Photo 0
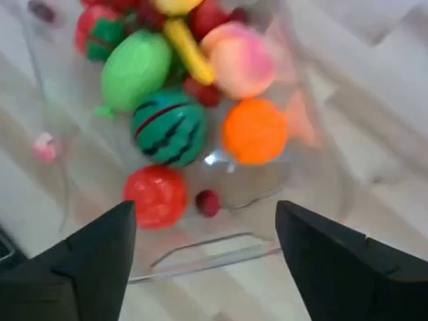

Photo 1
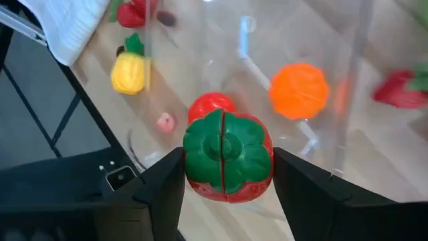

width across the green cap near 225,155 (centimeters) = 4
